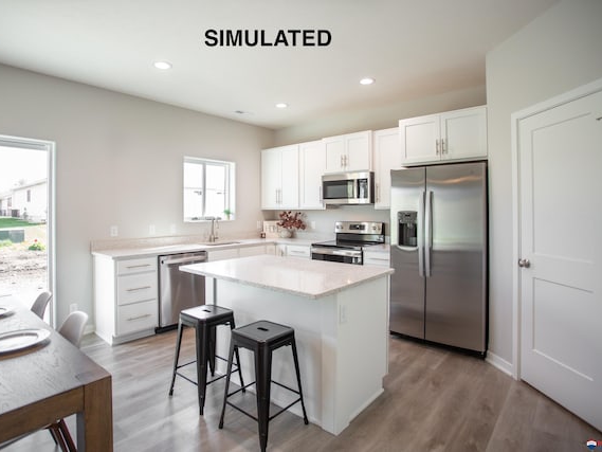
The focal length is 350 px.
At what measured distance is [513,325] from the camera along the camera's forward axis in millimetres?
2870

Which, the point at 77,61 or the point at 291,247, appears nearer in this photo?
the point at 77,61

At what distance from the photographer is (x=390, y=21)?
2542 millimetres

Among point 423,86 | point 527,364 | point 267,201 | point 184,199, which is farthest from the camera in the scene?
point 267,201

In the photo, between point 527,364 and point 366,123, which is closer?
point 527,364

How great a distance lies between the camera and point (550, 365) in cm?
251

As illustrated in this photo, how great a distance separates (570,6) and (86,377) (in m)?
3.31

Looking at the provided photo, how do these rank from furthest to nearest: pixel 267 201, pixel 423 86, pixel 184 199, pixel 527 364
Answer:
pixel 267 201 > pixel 184 199 > pixel 423 86 > pixel 527 364

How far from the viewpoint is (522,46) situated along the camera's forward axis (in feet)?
8.93

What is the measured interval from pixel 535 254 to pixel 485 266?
1.67ft

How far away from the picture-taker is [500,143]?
3014 mm

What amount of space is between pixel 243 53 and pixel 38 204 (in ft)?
8.27

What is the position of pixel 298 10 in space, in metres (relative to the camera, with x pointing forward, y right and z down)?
(2.38, -0.02, -1.46)

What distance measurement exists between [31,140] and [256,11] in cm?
254

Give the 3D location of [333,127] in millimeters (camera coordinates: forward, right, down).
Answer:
(5165, 476, -1443)

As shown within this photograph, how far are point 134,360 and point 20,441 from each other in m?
1.14

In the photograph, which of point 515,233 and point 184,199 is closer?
point 515,233

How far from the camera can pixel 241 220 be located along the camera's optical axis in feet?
17.7

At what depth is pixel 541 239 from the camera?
8.52 feet

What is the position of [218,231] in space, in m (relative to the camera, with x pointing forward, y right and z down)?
(5.04, -1.20, 0.08)

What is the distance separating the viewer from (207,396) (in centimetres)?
249

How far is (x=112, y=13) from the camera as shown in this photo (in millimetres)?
2348

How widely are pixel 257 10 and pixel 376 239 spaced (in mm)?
3123
